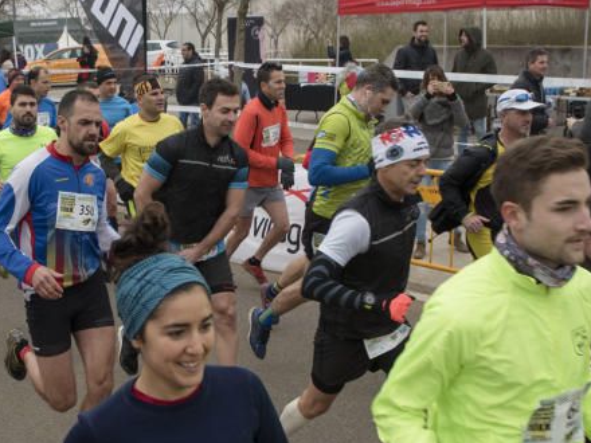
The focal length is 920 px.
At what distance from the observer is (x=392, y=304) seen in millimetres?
4095

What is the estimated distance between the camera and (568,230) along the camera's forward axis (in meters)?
2.67

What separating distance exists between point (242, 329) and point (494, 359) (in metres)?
5.25

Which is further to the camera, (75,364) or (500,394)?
(75,364)

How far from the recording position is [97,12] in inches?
408

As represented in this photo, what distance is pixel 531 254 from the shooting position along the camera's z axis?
271cm

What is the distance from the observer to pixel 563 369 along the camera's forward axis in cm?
272

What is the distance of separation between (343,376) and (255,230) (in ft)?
16.9

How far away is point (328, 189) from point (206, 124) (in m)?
1.28

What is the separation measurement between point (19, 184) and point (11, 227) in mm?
241

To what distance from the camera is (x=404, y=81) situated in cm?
1438

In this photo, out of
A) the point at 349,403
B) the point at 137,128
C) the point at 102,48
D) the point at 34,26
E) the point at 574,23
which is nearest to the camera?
the point at 349,403

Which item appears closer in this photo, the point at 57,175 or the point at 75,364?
the point at 57,175

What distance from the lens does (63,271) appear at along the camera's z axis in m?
4.96

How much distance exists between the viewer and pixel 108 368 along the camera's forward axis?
4.86 metres

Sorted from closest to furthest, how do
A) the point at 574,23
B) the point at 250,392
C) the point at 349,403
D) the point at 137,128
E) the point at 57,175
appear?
the point at 250,392 → the point at 57,175 → the point at 349,403 → the point at 137,128 → the point at 574,23

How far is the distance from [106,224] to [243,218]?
2986 millimetres

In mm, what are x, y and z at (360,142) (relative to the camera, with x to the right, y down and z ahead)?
(460, -567, 6953)

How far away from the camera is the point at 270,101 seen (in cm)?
780

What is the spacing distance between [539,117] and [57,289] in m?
5.75

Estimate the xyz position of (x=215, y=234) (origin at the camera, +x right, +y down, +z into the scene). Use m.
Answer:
(-0.52, 0.08, 5.92)

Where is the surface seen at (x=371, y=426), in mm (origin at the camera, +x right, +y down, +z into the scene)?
(468, 1280, 5793)

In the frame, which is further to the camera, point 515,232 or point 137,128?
point 137,128
